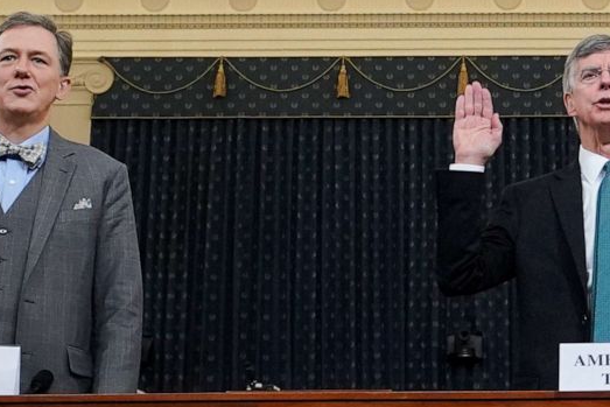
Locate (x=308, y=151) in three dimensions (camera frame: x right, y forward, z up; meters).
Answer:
(0.02, 7.42, 0.28)

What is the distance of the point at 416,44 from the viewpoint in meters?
7.44

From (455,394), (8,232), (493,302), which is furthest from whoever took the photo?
(493,302)

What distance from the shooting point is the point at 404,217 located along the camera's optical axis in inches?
287

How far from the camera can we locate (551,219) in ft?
7.88

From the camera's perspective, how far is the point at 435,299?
7.17 metres

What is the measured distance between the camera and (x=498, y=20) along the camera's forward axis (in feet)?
24.4

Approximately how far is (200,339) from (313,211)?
909mm

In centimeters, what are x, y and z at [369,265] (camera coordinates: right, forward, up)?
(34, 724, -33)

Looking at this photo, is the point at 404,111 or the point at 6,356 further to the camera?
the point at 404,111

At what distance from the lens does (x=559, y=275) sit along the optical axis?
234 centimetres

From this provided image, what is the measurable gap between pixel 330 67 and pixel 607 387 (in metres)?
5.76

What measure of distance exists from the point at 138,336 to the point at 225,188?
16.7 ft

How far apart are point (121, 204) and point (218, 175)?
499 cm

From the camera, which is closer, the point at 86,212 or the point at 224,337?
the point at 86,212

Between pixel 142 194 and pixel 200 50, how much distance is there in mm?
845

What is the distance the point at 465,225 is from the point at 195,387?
4.99 m

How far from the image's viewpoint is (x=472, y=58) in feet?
24.3

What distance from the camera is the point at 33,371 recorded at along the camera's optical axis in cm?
224

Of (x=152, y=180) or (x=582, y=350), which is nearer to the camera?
(x=582, y=350)

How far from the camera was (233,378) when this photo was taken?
713 centimetres

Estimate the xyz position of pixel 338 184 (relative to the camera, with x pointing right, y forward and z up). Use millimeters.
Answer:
(180, 7365, 99)

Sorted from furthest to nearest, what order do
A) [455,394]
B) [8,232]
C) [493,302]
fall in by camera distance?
1. [493,302]
2. [8,232]
3. [455,394]
